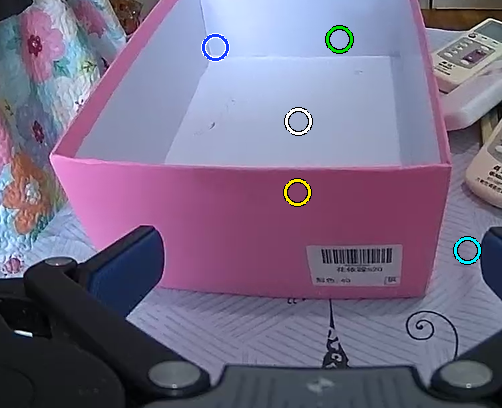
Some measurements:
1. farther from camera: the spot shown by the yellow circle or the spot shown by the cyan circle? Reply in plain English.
I'd go with the spot shown by the cyan circle.
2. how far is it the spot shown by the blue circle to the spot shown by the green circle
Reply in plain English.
Best guess: 131 mm.
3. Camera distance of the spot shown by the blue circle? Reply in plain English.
About 506 mm.
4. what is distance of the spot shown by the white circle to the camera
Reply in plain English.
The depth is 426 mm.
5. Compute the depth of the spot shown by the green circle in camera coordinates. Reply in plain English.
Approximately 473 mm.
